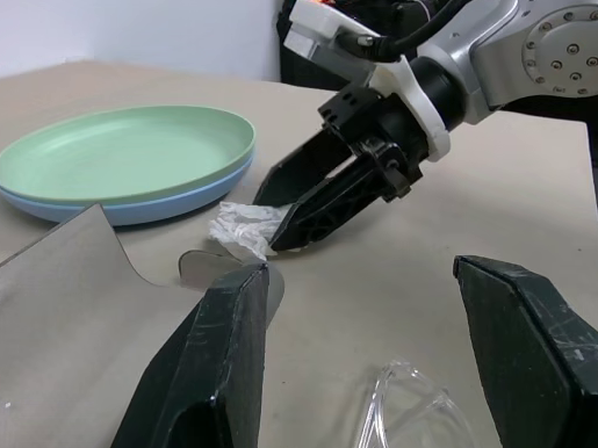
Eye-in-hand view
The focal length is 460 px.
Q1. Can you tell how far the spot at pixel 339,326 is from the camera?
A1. 22.9 centimetres

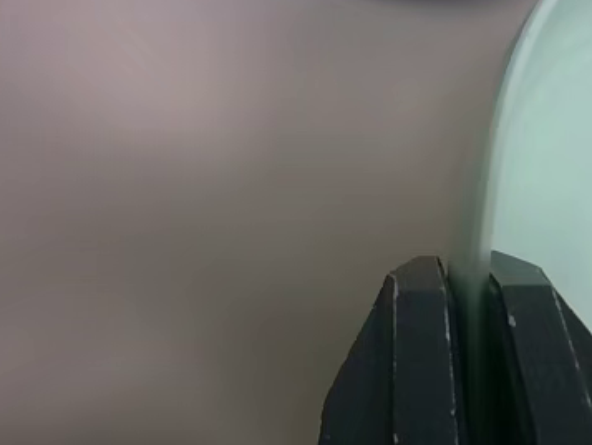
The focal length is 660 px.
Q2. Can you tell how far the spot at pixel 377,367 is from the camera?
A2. 7.0 centimetres

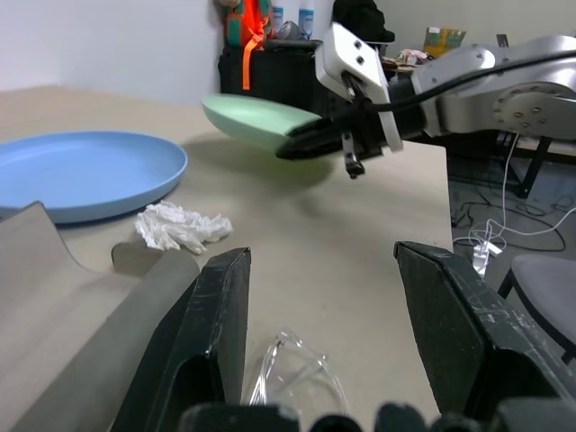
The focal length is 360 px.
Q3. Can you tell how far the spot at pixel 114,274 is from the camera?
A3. 23.6 centimetres

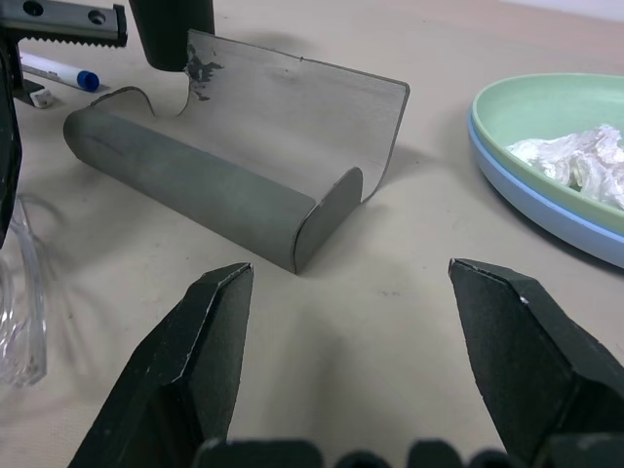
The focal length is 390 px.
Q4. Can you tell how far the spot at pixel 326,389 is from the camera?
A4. 12.8 centimetres

